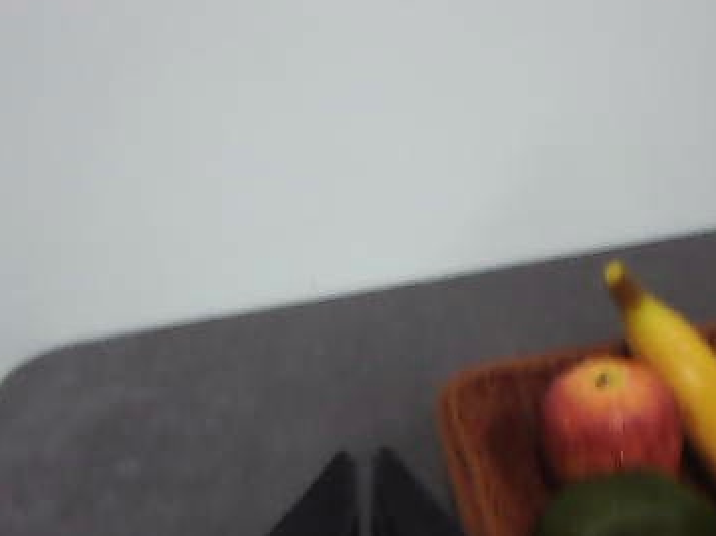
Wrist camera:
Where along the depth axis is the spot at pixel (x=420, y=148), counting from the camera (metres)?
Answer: approx. 0.73 m
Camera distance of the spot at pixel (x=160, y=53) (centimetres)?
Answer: approx. 69 cm
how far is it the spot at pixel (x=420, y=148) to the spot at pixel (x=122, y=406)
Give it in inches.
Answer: approx. 12 in
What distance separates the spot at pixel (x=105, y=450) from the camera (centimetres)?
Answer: approx. 62 cm
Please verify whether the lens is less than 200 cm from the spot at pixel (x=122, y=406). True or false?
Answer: true
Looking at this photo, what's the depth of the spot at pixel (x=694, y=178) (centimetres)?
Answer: approx. 76 cm
